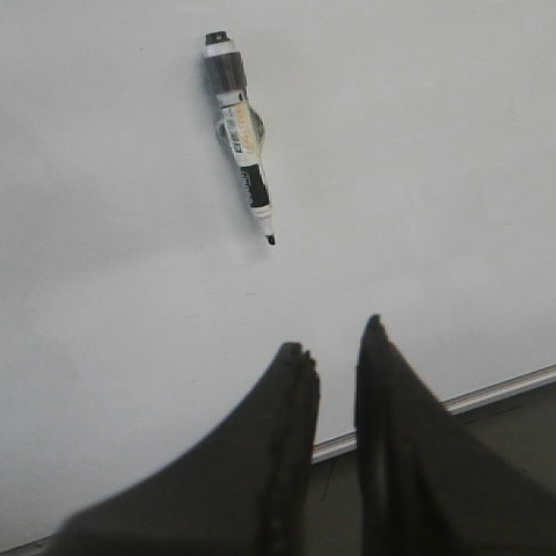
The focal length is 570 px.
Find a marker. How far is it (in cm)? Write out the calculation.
Position in the image: (241, 132)
Endpoints: (214, 33), (273, 229)
Size in the image = √((273 − 214)² + (229 − 33)²) = 205 px
Real size ≈ 12.7 cm
Distance = focal length × real size / size in the image = 570 × 12.7 / 205 = 35.3 cm
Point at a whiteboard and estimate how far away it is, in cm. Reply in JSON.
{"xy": [489, 175], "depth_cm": 42.7}
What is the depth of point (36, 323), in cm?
39.6
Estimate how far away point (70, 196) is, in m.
0.369
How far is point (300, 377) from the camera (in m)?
0.105
